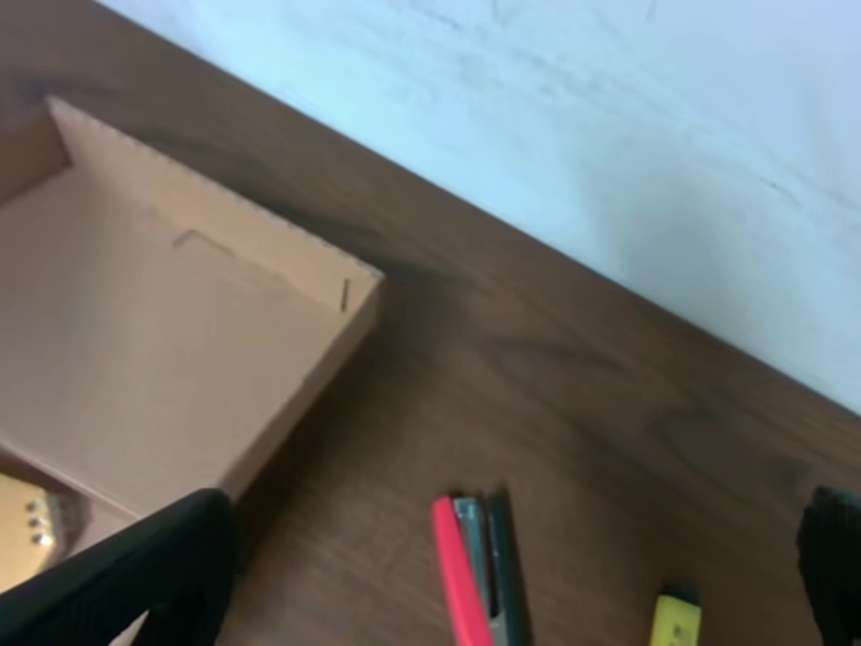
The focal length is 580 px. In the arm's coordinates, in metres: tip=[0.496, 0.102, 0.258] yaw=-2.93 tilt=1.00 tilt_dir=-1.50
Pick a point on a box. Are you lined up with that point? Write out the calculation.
Box: at (160, 316)
Spot straight below the gripper: (411, 633)
Offset right in the image: about -0.138 m
Offset up in the image: about 0.126 m
Image right, in the arm's axes = (cos(yaw), sin(yaw)) = (cos(-2.93), sin(-2.93)) = (-0.978, -0.210)
Image up, in the arm's axes = (-sin(yaw), cos(yaw)) = (0.210, -0.978)
Move = offset right * image right + offset up * image up = -0.138 * (-0.978, -0.210) + 0.126 * (0.210, -0.978) = (0.161, -0.094) m
Goal = tip + move = (0.496, 0.102) + (0.161, -0.094) = (0.657, 0.008) m
Length of the move = sqrt(0.161^2 + (-0.094)^2) = 0.186 m
Lined up (within 0.02 m)? 0.186 >= 0.02, so no
